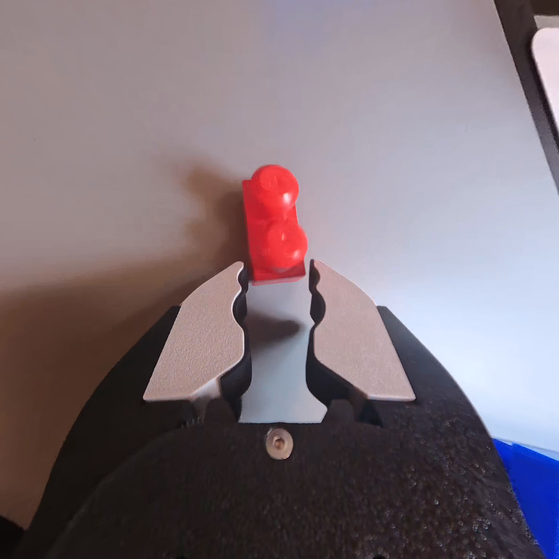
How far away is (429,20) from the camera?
0.21 metres

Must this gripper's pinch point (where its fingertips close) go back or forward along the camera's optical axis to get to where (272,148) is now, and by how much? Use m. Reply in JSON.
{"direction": "forward", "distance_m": 0.025}

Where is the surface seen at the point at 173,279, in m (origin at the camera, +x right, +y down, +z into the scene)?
(-0.066, 0.000, 0.146)

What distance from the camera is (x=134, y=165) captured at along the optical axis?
0.15 metres

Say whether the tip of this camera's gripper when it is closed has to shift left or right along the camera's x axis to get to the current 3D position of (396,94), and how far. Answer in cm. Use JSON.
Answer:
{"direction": "right", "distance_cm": 9.9}

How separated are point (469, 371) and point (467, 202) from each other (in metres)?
0.14

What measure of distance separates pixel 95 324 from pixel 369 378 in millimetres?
148

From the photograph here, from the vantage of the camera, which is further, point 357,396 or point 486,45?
point 486,45

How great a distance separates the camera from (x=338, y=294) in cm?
10.0

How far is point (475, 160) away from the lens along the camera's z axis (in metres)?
0.20

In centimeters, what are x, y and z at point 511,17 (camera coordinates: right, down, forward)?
(23.3, -26.3, 23.5)

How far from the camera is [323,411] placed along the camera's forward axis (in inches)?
6.10

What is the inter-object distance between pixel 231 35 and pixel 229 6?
0.082 ft

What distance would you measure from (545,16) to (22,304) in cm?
52.4

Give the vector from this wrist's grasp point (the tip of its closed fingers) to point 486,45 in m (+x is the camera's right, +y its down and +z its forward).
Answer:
(0.198, -0.215, 0.080)

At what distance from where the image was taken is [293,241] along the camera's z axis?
0.393 feet

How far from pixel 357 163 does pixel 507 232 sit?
0.15 meters

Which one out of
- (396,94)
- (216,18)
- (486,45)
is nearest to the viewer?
(216,18)

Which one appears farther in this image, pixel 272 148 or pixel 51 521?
pixel 272 148

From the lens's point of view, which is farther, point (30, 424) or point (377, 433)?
point (30, 424)

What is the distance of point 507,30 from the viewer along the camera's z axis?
0.23m

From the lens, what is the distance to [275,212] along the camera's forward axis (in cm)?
12.4

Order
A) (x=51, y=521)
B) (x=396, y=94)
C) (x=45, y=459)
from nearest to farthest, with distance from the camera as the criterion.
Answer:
1. (x=51, y=521)
2. (x=45, y=459)
3. (x=396, y=94)

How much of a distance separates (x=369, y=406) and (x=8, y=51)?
0.27 metres

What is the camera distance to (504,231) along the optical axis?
0.20m

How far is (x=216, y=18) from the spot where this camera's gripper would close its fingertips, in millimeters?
192

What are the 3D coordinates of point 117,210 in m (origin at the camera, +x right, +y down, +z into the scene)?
(-0.100, -0.043, 0.145)
